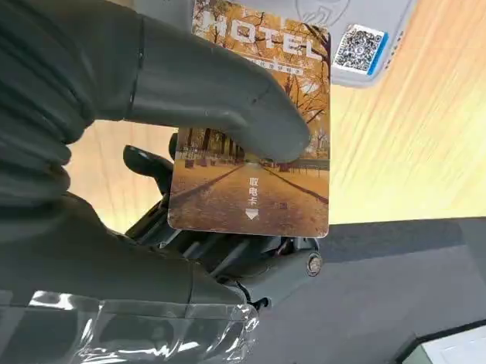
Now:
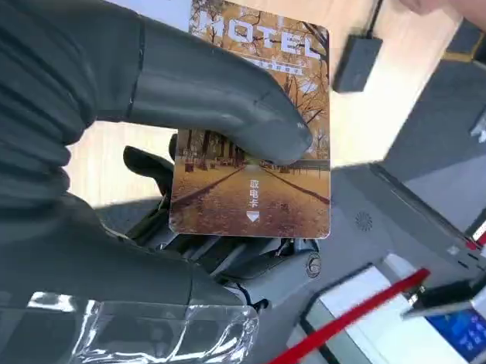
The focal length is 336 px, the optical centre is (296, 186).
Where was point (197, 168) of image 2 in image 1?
moved
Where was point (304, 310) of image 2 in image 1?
[402, 354]
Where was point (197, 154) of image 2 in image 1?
moved
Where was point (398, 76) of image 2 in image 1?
out of view
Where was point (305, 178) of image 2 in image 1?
moved
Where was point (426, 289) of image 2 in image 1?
out of view
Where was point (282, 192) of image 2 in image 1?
moved
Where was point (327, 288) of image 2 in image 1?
[431, 336]
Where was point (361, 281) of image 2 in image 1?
[474, 338]
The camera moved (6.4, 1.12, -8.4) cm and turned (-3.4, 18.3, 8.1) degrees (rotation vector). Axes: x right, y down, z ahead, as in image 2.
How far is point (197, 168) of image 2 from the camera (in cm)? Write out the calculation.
In image 1: it moved, so can't triangulate
Estimated depth ≈ 11.0 cm
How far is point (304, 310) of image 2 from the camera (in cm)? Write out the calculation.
In image 1: (402, 354)
Lens distortion: small
Without the rotation = (402, 354) rotated by (3.4, -18.3, -8.1) degrees = (310, 313)
Disparity in x = 310 − 304 = 6 px, too small to triangulate
Estimated depth ≈ 344.9 cm
